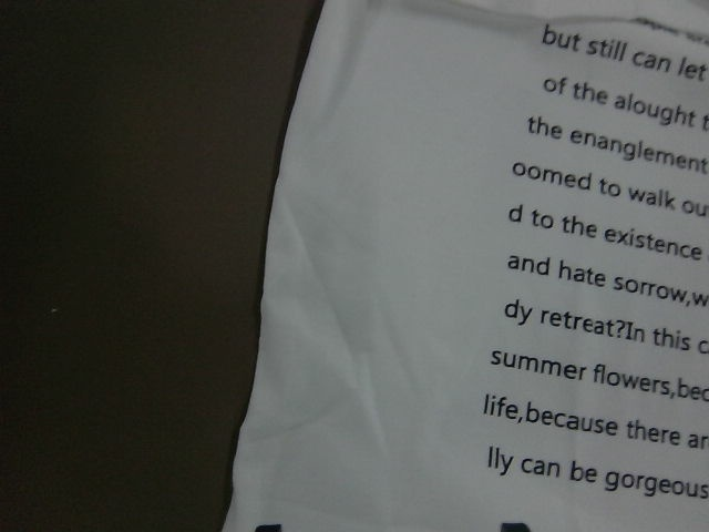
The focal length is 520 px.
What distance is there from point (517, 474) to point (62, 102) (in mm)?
237

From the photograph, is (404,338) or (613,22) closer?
(404,338)

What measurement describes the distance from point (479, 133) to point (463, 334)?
0.281 ft

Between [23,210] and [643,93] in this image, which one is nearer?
[23,210]

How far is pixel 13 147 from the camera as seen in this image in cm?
20.1

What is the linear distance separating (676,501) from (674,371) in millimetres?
55

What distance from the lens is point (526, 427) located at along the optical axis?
0.213m

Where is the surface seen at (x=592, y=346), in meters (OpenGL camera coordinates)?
(0.101, -0.033, -0.219)

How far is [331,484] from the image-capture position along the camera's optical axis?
8.02 inches

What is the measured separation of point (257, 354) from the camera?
0.205 meters

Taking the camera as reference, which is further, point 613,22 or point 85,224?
point 613,22

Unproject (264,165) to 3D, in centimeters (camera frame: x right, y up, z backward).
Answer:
(-3.7, 4.2, -21.1)

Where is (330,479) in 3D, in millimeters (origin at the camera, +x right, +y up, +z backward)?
(-10, -83, -204)

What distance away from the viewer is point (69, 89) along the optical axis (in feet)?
0.672

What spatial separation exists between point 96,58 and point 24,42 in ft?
0.094

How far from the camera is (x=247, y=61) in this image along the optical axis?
213mm

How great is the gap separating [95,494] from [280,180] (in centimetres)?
14.1

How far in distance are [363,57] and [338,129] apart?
0.109ft

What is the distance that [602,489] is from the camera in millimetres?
214

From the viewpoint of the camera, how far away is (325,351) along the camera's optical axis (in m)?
0.206

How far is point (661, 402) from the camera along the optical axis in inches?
8.67
